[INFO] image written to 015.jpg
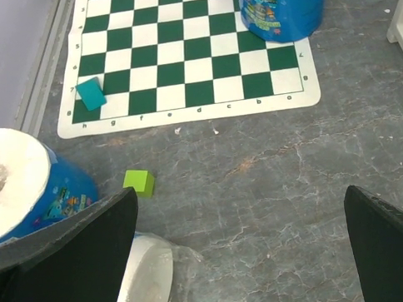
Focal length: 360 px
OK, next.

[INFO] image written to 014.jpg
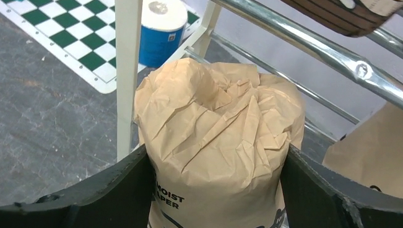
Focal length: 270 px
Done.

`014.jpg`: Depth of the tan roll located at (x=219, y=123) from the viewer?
Seen from the camera, the tan roll located at (x=219, y=123) lies at a depth of 11.6 cm.
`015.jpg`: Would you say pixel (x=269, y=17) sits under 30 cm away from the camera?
No.
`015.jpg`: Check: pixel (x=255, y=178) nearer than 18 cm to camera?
No.
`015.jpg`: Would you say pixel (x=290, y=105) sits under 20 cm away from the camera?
No.
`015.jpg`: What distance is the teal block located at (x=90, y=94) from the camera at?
Seen from the camera, the teal block located at (x=90, y=94) lies at a depth of 47.9 cm.
